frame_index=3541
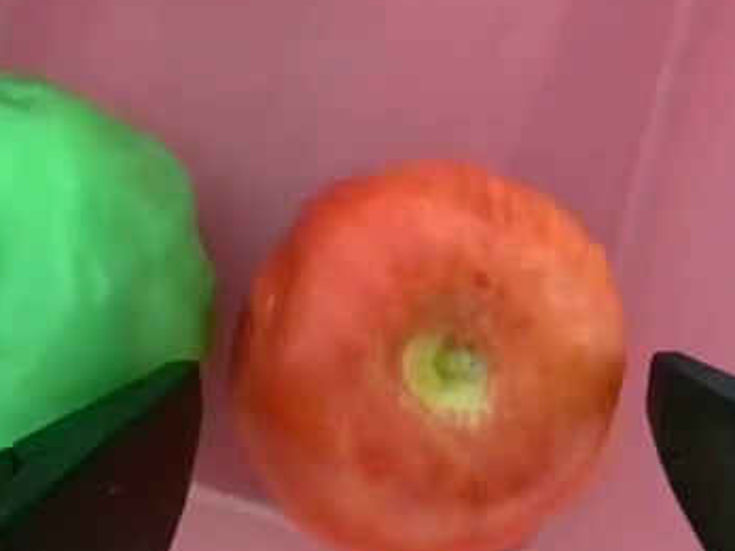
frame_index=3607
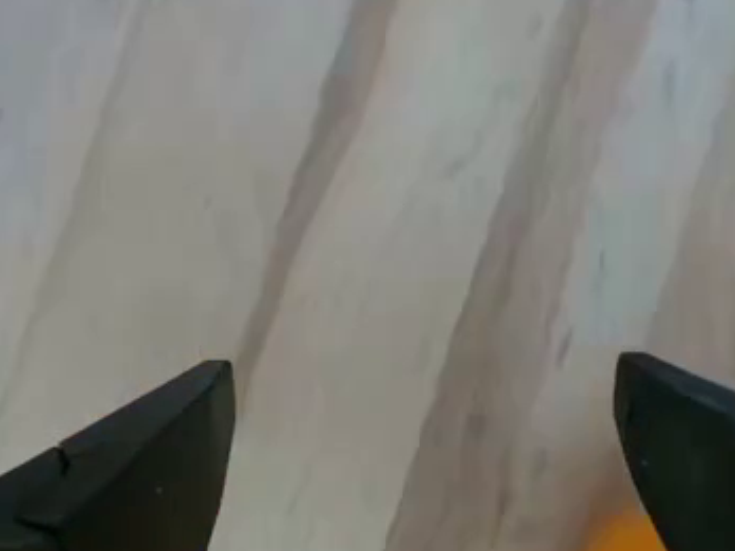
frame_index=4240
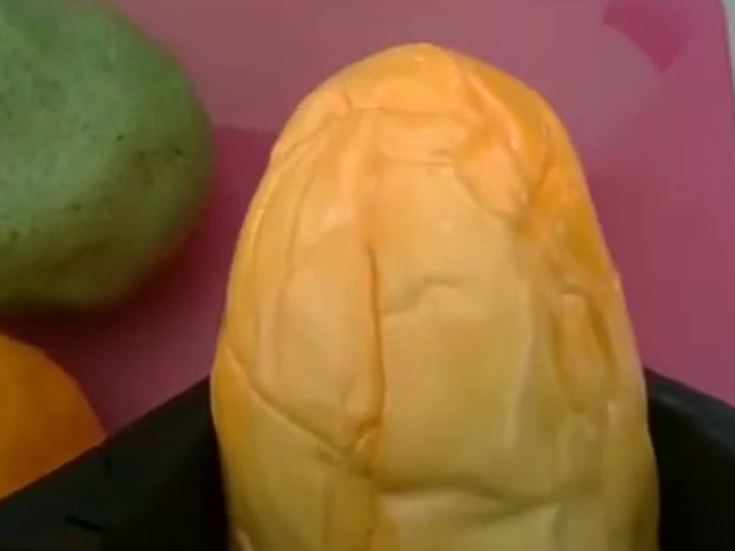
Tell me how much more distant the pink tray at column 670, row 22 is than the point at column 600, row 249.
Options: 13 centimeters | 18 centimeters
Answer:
13 centimeters
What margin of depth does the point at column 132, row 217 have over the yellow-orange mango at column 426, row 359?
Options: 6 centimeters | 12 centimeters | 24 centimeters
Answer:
6 centimeters
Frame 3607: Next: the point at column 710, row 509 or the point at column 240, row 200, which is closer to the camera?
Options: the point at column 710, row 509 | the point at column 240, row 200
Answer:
the point at column 710, row 509
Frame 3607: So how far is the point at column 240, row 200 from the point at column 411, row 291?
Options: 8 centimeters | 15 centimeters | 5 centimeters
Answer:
5 centimeters
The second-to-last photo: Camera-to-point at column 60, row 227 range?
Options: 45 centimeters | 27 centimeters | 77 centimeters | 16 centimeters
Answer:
16 centimeters
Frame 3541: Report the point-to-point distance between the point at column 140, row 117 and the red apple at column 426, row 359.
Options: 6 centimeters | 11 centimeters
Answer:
11 centimeters
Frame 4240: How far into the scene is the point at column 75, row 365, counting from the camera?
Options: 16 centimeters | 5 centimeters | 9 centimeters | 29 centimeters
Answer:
16 centimeters
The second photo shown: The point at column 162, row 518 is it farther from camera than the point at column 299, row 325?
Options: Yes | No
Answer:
No
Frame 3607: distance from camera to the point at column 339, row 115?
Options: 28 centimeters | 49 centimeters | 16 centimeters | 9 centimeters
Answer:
16 centimeters
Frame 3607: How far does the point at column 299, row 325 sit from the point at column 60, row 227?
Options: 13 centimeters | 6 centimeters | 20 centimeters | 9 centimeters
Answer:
6 centimeters
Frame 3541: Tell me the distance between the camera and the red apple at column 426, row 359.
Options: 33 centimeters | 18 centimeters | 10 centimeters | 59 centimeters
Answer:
10 centimeters
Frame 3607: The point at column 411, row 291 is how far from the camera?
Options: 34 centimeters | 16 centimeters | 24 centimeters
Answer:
16 centimeters
